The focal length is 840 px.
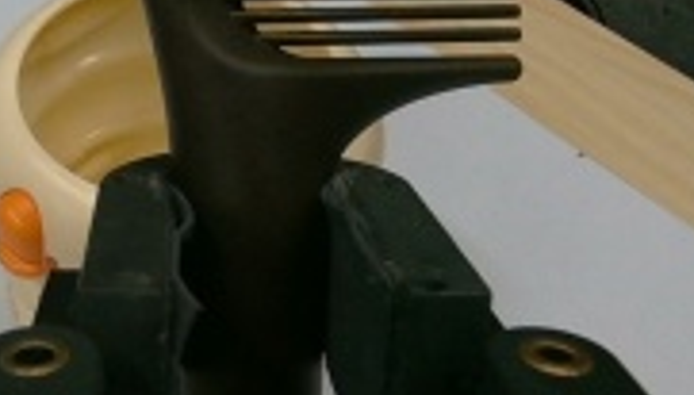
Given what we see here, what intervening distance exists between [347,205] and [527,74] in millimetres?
314

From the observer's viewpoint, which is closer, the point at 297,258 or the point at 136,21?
the point at 297,258

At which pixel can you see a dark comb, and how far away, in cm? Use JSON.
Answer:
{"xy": [270, 9], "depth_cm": 9.5}

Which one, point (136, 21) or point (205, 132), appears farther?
point (136, 21)

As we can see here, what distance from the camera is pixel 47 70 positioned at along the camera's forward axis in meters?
0.21

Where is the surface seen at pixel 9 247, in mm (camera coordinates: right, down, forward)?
(-75, 11, 176)

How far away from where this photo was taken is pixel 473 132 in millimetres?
338

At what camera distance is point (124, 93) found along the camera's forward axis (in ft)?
0.81

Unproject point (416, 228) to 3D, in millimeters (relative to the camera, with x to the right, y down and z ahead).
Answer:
(7, 3, 90)

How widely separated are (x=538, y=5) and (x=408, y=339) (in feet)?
1.23

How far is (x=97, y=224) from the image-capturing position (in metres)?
0.09

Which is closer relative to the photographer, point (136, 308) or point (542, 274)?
point (136, 308)

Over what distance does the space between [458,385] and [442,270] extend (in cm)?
1.1

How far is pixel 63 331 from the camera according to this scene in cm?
7.2

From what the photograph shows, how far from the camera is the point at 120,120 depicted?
0.25 meters

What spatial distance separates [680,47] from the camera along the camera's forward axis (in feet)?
4.74

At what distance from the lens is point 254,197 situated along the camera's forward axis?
95mm

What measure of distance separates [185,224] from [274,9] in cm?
2.7
